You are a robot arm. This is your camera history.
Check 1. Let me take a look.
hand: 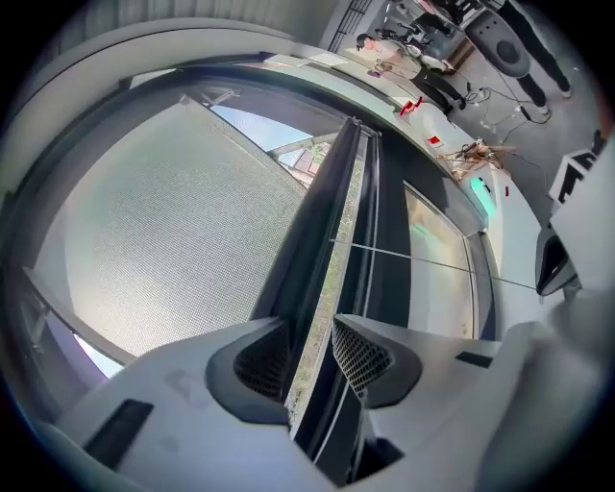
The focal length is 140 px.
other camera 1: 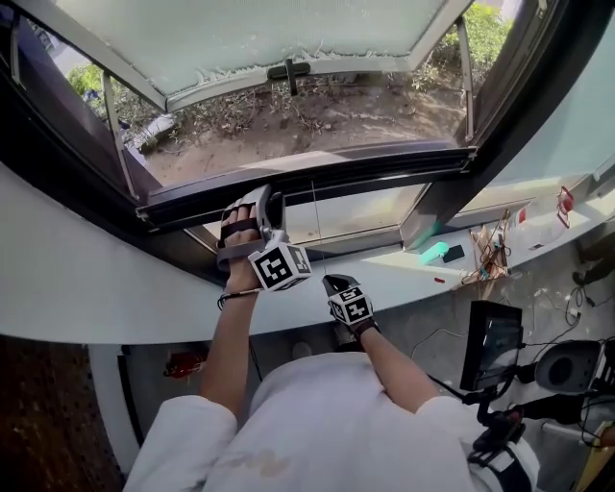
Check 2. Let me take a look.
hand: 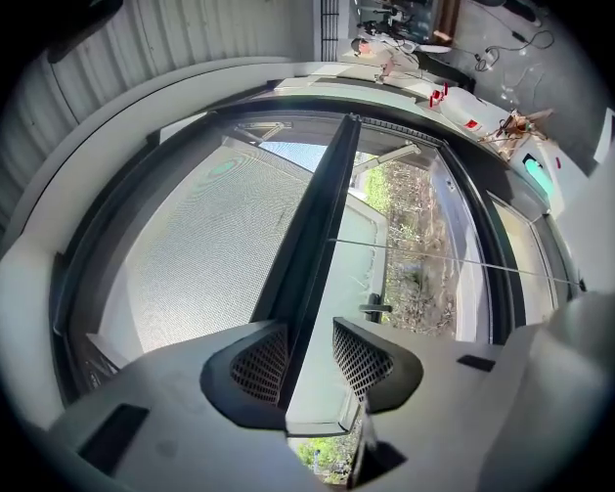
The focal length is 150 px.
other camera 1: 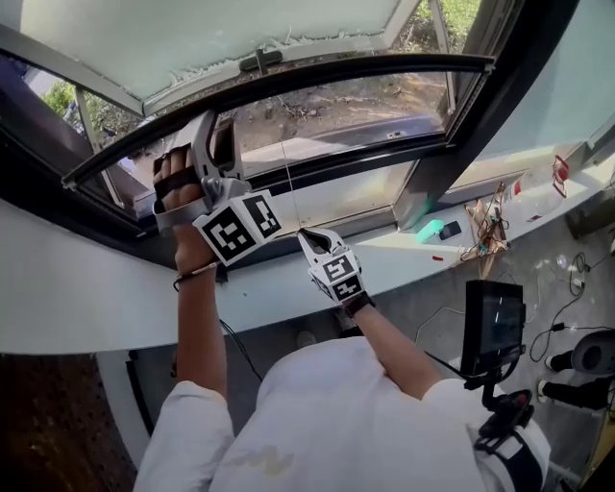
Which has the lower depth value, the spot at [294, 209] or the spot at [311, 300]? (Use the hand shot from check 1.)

The spot at [311, 300].

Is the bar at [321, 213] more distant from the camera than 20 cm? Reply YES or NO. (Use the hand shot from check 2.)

NO.

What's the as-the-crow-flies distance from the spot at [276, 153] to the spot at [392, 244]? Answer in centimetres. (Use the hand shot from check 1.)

51.9 cm.

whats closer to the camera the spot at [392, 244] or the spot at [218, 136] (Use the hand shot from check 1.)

The spot at [392, 244].

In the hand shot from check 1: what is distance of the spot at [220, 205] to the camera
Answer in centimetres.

40.3 cm.

